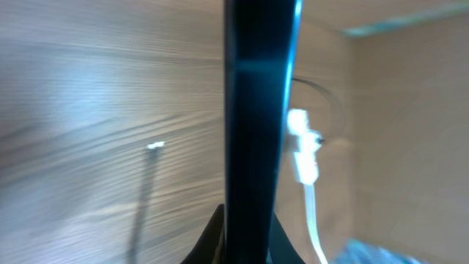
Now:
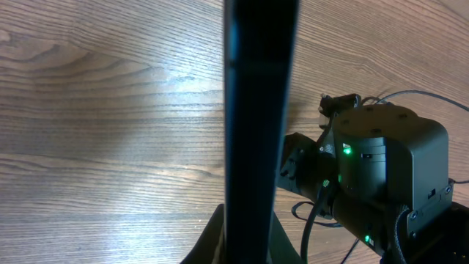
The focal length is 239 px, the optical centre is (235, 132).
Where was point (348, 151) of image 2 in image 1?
moved
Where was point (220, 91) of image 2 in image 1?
[85, 127]
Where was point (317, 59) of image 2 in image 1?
[183, 70]
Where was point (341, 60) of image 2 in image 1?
[207, 66]
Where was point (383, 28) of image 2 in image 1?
hidden
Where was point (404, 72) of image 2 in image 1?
hidden
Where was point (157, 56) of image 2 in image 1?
out of view
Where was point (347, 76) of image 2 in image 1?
[217, 79]
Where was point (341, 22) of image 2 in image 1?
[195, 32]
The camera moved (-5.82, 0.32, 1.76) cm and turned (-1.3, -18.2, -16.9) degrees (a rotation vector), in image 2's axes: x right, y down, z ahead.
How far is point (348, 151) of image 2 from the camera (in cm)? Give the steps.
In image 1: it moved, so can't triangulate
Depth by eye ~ 17.7 cm
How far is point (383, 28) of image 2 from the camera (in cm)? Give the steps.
In image 1: hidden, so can't triangulate
Depth by eye ~ 42.4 cm
